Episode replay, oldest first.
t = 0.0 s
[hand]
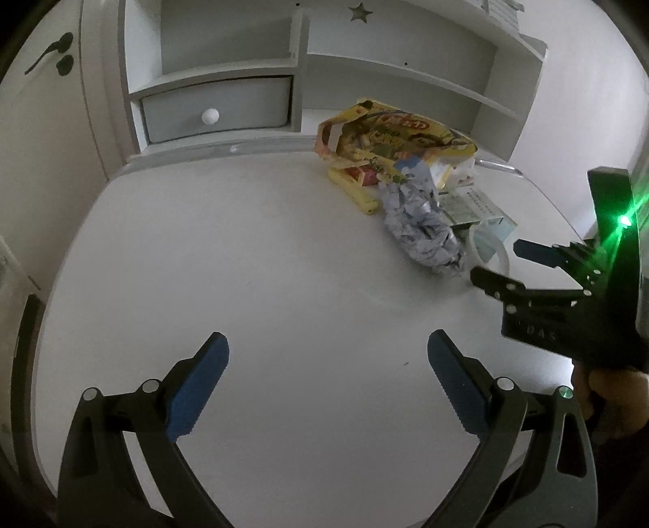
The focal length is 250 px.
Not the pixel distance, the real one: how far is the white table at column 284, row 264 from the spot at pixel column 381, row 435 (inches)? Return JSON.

{"result_in": 5.1}

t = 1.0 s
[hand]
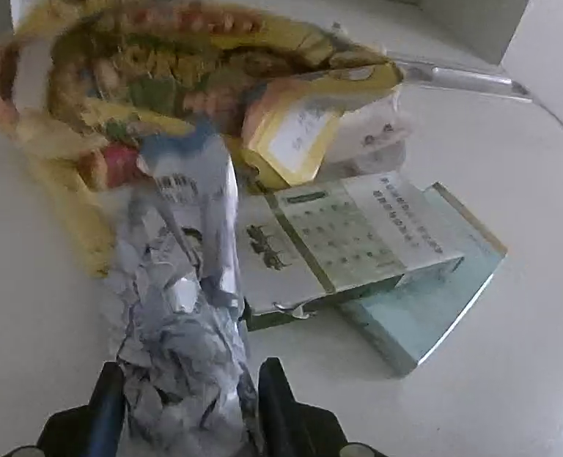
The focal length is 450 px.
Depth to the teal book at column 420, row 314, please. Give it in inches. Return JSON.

{"result_in": 6.7}

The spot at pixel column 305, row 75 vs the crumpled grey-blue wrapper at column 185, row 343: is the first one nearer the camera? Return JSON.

{"result": false}

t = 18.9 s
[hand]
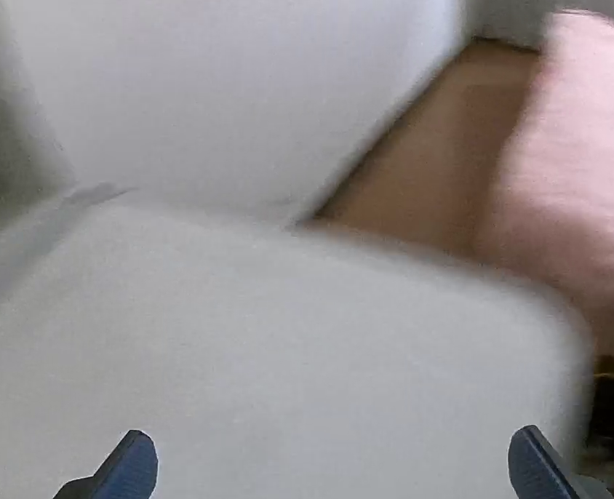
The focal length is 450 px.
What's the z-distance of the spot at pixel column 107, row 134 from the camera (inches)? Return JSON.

{"result_in": 25.6}

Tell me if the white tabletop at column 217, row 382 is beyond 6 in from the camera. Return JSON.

{"result": true}

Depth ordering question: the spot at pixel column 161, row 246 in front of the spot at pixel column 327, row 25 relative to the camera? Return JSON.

{"result": true}

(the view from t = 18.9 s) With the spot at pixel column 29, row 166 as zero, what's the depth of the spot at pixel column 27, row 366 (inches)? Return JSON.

{"result_in": -5.5}

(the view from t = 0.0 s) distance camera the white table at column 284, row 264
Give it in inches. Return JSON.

{"result_in": 7.0}

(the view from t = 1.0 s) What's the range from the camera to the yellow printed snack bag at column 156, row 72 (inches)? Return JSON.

{"result_in": 6.3}

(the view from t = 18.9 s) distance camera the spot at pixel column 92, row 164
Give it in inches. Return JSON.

{"result_in": 25.3}

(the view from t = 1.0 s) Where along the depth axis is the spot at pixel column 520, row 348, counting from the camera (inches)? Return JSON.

{"result_in": 7.5}

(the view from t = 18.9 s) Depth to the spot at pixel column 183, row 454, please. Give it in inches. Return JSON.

{"result_in": 7.4}

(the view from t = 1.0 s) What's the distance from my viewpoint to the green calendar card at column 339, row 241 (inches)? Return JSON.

{"result_in": 6.6}

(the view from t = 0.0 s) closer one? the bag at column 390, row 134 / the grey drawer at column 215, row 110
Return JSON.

{"result": "bag"}

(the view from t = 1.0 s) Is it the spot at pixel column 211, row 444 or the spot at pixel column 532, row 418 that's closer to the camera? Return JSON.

{"result": "spot at pixel column 211, row 444"}

